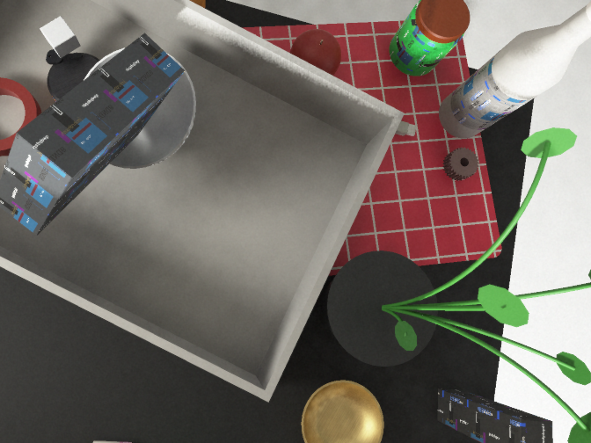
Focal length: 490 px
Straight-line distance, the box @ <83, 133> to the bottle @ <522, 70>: 50.4 centimeters.
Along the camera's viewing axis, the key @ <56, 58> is 66.6 centimeters out.
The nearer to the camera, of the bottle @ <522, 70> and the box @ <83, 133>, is the box.
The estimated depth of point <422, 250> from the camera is 75.4 centimeters.
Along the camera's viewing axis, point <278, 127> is 74.5 centimeters out.
